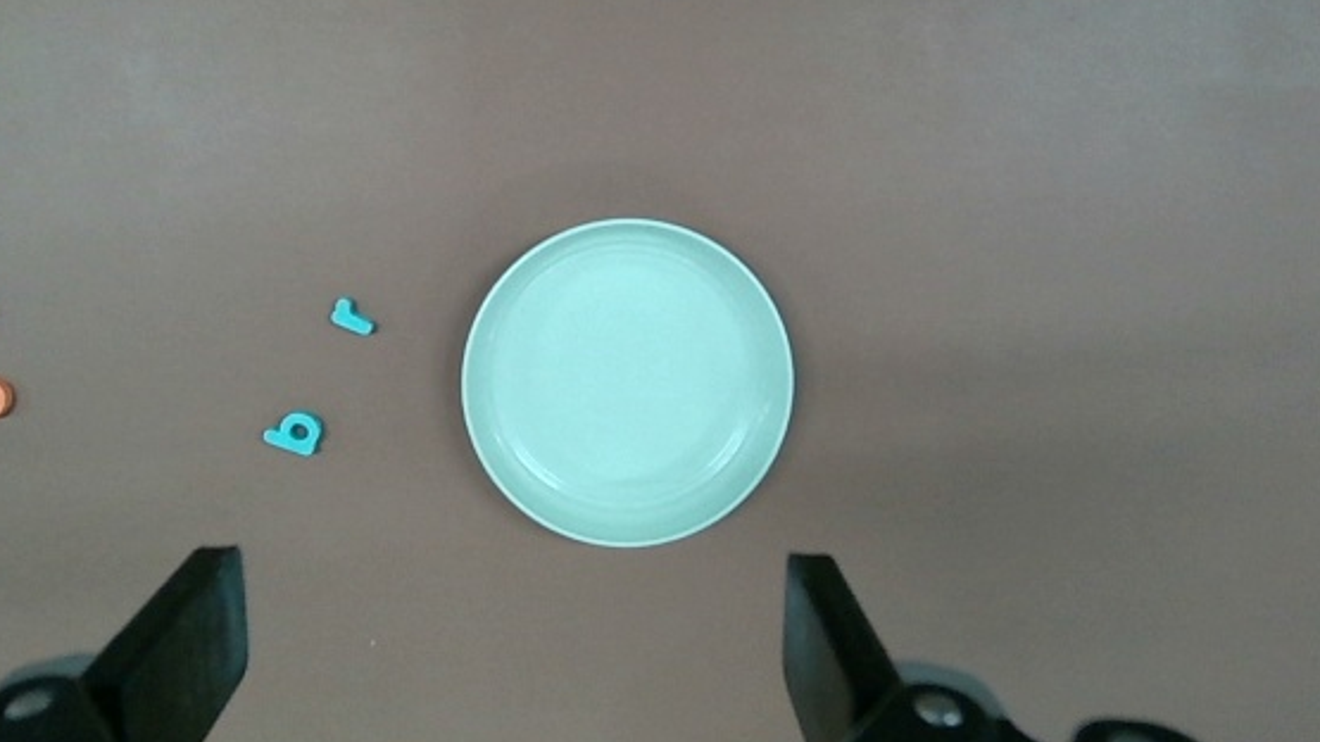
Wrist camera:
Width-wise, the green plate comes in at 19.8 cm.
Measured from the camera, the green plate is 57.1 cm away.
